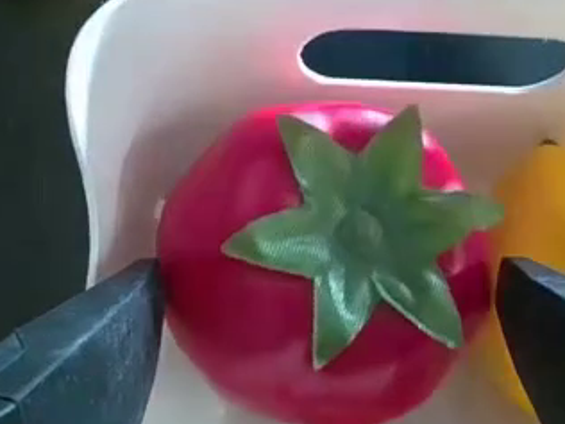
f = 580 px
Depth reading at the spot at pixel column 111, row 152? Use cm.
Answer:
The distance between the lens and the spot at pixel column 111, row 152 is 11.4 centimeters.
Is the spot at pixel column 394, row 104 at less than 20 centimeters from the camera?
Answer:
yes
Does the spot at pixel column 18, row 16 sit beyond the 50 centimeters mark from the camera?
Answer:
no
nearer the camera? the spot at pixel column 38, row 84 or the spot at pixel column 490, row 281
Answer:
The spot at pixel column 38, row 84 and the spot at pixel column 490, row 281 differ in depth, and the closer of them is the spot at pixel column 490, row 281.
